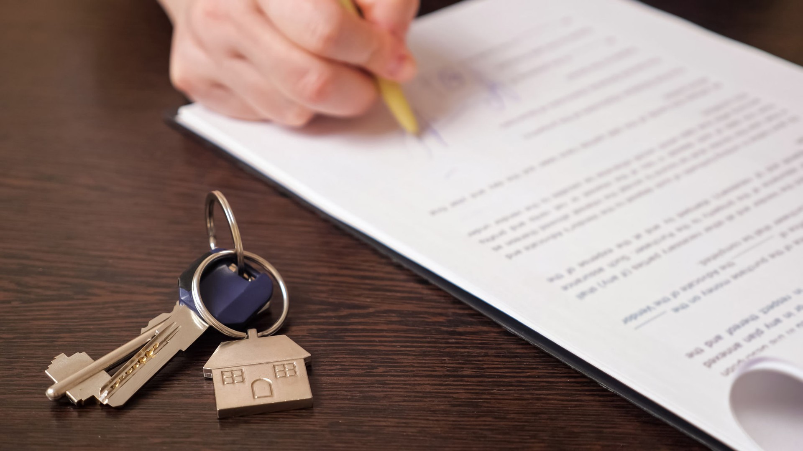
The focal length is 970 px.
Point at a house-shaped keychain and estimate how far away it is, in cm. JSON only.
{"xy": [259, 376], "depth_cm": 29.3}
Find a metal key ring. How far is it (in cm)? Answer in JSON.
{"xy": [214, 319], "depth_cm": 30.1}
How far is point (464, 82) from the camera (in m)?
0.443
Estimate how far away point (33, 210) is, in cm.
36.0
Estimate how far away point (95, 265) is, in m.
0.335
